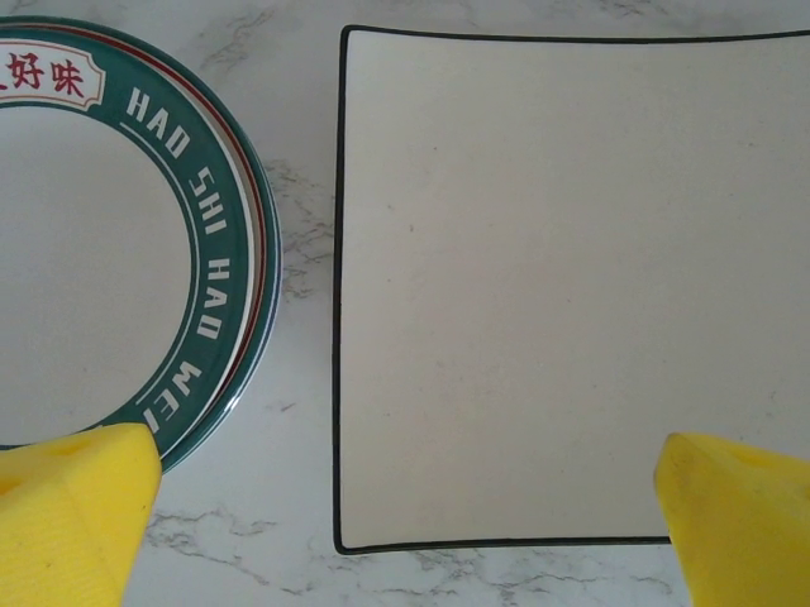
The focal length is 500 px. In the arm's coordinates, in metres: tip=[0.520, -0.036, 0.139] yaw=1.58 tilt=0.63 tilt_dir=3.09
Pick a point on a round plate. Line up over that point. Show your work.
Round plate: at (76, 228)
Going straight down, the gripper lands at: (397, 399)
Gap right in the image ≈ -0.130 m
Gap up in the image ≈ 0.068 m
Image right, in the arm's axes = (cos(yaw), sin(yaw)) = (cos(1.58), sin(1.58)) = (-0.009, 1.000)
Image up, in the arm's axes = (-sin(yaw), cos(yaw)) = (-1.000, -0.009)
Move = gap right * image right + gap up * image up = -0.130 * (-0.009, 1.000) + 0.068 * (-1.000, -0.009) = (-0.067, -0.131) m
Goal = tip + move = (0.520, -0.036) + (-0.067, -0.131) = (0.453, -0.167) m
Distance to move = sqrt((-0.067)^2 + (-0.131)^2) = 0.147 m
Lined up already (within 0.02 m)? 0.147 >= 0.02, so no
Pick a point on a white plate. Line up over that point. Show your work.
White plate: at (532, 280)
Going straight down, the gripper lands at: (397, 399)
Gap right in the image ≈ 0.060 m
Gap up in the image ≈ 0.053 m
Image right, in the arm's axes = (cos(yaw), sin(yaw)) = (cos(1.58), sin(1.58)) = (-0.009, 1.000)
Image up, in the arm's axes = (-sin(yaw), cos(yaw)) = (-1.000, -0.009)
Move = gap right * image right + gap up * image up = 0.060 * (-0.009, 1.000) + 0.053 * (-1.000, -0.009) = (-0.054, 0.060) m
Goal = tip + move = (0.520, -0.036) + (-0.054, 0.060) = (0.466, 0.024) m
Distance to move = sqrt((-0.054)^2 + 0.060^2) = 0.081 m
Lined up already (within 0.02 m)? 0.081 >= 0.02, so no
